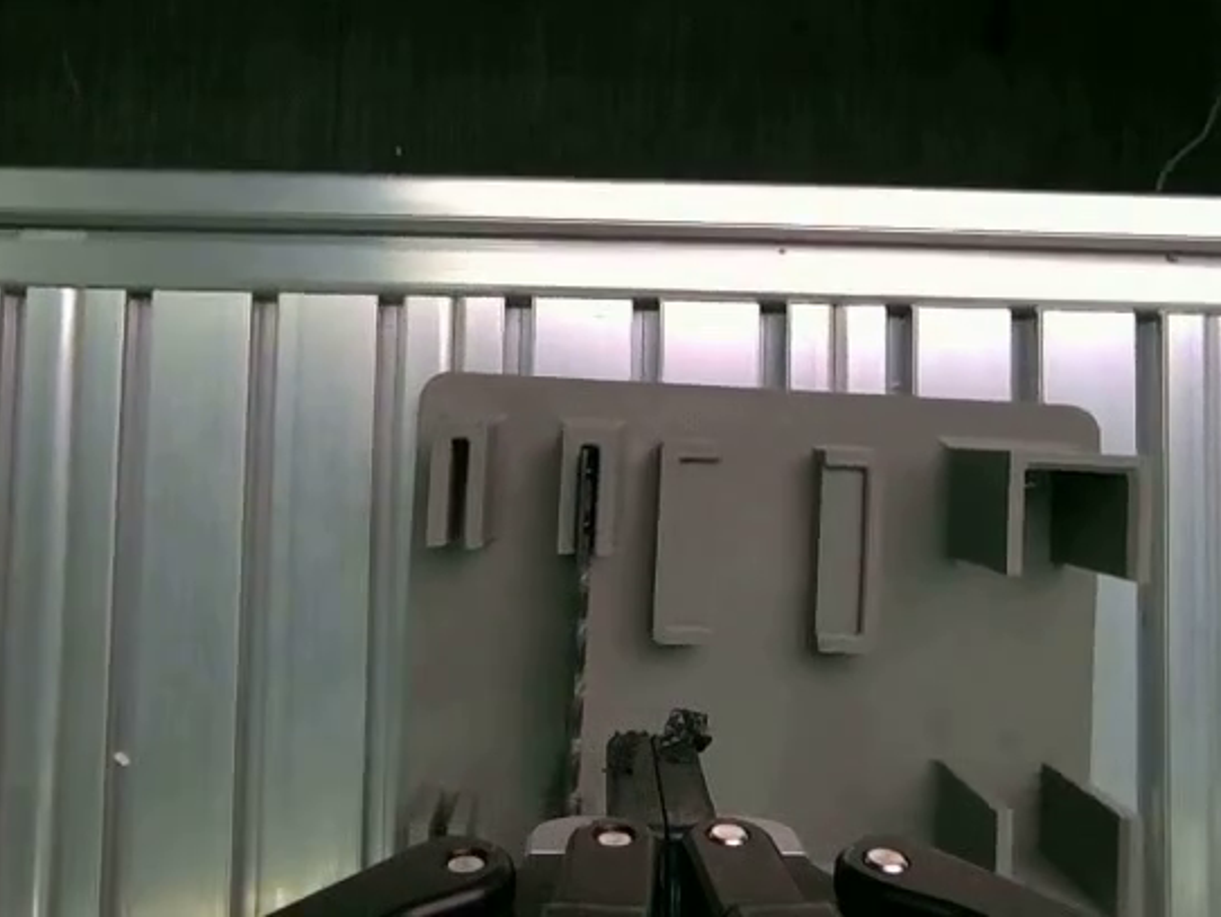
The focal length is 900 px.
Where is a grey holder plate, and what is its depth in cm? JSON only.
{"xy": [850, 577], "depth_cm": 25.7}
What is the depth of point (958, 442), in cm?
26.8
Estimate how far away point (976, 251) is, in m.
0.280
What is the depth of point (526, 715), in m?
0.265
